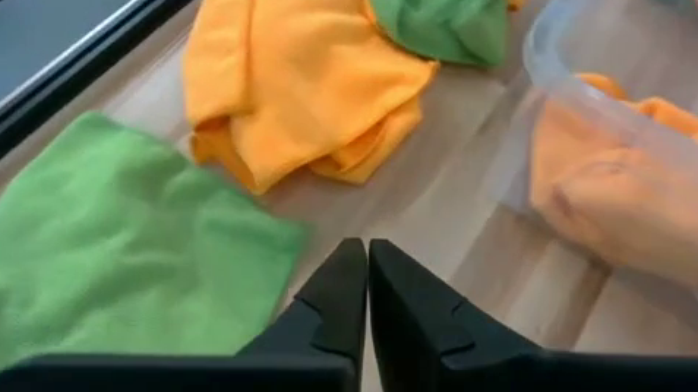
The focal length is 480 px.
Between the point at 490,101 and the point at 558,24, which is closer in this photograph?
the point at 558,24

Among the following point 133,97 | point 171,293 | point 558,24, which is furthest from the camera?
point 133,97

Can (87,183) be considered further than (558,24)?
Yes

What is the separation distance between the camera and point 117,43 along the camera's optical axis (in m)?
0.385

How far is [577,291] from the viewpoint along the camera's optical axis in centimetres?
33.2

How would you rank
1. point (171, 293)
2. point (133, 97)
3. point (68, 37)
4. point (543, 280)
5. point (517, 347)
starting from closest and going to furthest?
point (517, 347) < point (171, 293) < point (543, 280) < point (133, 97) < point (68, 37)

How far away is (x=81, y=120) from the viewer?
344 mm

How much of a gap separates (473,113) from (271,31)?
173 millimetres

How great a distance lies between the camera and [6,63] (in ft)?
4.674

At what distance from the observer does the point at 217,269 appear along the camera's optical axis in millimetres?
310

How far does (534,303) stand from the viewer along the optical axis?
327mm

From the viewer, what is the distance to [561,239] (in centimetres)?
34.6

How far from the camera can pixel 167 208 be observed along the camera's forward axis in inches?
12.56

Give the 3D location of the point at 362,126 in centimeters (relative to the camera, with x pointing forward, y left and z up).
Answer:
(34.6, -0.9, 5.1)

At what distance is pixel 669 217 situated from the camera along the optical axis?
0.915ft

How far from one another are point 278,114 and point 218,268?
111 millimetres

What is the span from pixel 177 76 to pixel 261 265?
0.592 ft

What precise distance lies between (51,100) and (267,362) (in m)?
0.409

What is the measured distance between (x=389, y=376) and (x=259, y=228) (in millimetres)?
255

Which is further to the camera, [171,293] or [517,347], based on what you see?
[171,293]

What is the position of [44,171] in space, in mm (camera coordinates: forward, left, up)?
(311, 207, 16)

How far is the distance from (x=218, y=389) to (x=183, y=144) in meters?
0.350

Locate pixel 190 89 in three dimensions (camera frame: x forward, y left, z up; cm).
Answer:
(33.0, 11.3, 7.5)
